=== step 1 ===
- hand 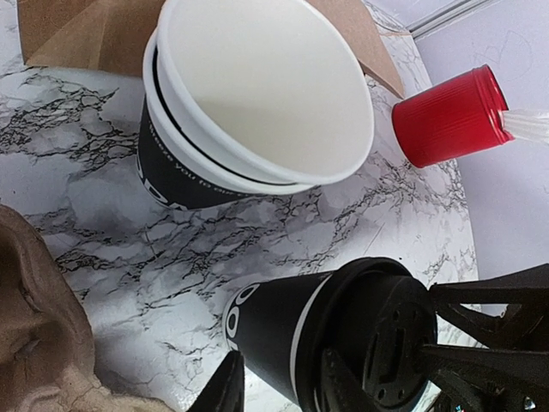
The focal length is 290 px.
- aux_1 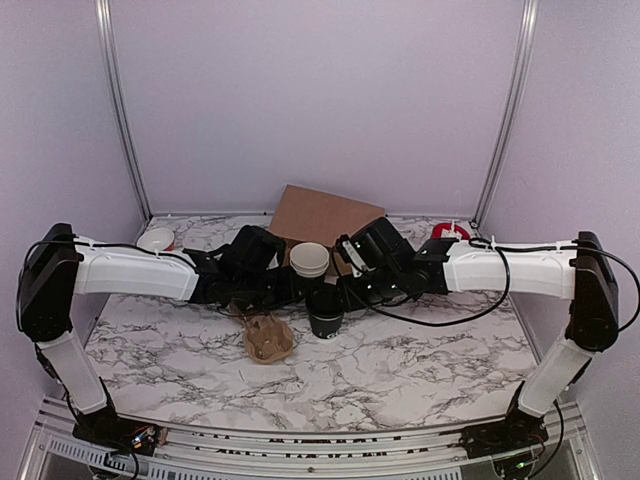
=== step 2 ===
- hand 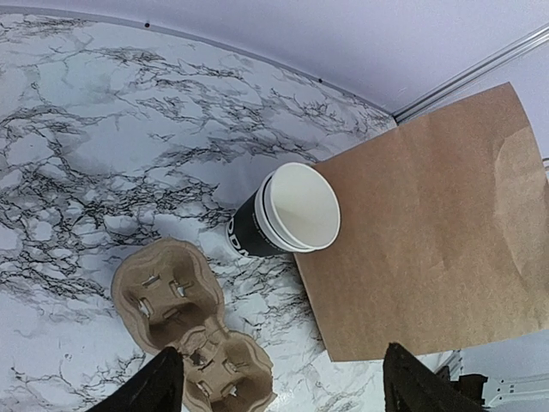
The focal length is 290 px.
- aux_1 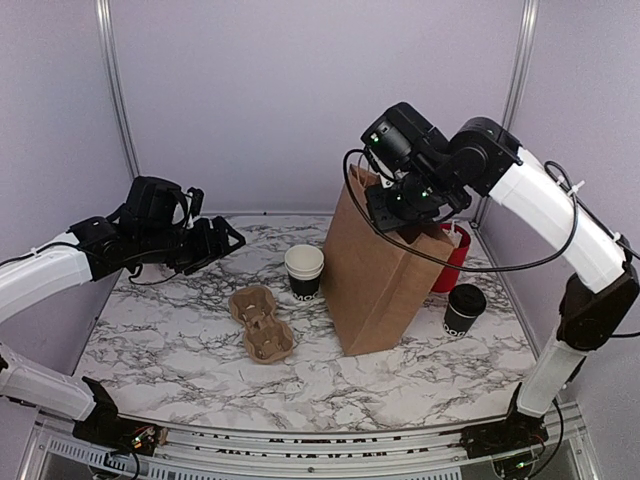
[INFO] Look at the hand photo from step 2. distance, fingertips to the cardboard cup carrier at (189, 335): 19.6 cm
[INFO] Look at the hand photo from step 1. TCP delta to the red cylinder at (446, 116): 21.0 cm right, 6.7 cm up and 27.3 cm forward
